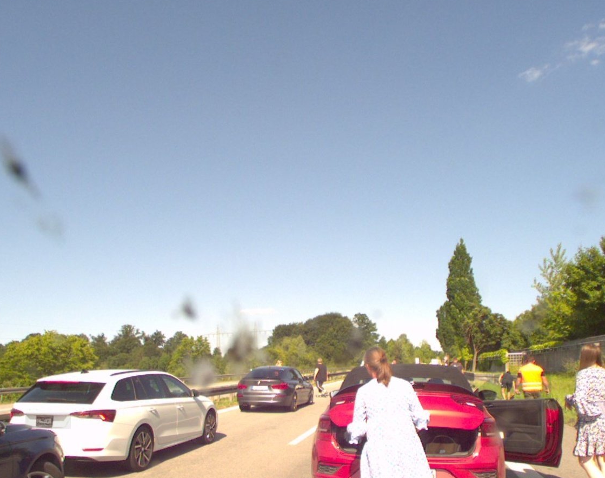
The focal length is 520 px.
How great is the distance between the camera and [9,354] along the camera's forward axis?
40.9m

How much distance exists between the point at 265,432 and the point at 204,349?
62.5 meters

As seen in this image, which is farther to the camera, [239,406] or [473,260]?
[473,260]

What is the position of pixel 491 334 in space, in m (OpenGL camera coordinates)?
(17.78, -9.23, -50.63)

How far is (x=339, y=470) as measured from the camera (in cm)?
436

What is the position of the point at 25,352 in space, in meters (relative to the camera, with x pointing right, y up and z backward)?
(-22.73, -9.04, -40.47)

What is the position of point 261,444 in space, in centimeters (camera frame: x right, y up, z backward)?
(-79, -380, -930)

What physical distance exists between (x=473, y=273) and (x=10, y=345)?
158 ft

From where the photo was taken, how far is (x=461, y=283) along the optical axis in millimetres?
59881

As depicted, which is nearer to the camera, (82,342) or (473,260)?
(82,342)

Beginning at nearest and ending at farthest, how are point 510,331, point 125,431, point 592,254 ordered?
point 125,431
point 592,254
point 510,331

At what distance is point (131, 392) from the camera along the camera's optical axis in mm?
7208

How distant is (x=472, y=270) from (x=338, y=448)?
2361 inches

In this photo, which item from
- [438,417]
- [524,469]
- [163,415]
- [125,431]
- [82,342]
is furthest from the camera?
[82,342]

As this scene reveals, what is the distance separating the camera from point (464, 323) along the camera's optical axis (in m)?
50.3

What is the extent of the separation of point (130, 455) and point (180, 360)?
68243mm

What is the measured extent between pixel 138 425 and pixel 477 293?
5712 centimetres

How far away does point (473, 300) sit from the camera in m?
59.5

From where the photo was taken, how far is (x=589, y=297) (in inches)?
1050

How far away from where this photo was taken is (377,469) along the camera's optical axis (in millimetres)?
3642

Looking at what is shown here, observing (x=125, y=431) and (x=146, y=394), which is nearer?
(x=125, y=431)

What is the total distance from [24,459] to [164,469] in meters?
3.14

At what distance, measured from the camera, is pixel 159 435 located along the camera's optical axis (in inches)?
297
